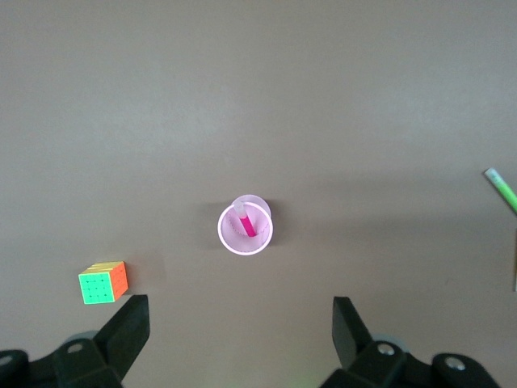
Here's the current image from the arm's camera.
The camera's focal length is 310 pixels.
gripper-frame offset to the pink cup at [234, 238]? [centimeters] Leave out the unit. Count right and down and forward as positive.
-3.8, 4.7, 40.2

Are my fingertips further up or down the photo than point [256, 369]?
up

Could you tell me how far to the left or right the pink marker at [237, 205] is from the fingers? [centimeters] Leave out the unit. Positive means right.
-2.7

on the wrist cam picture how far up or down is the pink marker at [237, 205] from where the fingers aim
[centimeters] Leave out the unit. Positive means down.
-1.9

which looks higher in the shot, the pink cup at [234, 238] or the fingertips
the pink cup at [234, 238]

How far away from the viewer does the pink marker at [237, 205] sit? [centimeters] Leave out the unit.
50.7

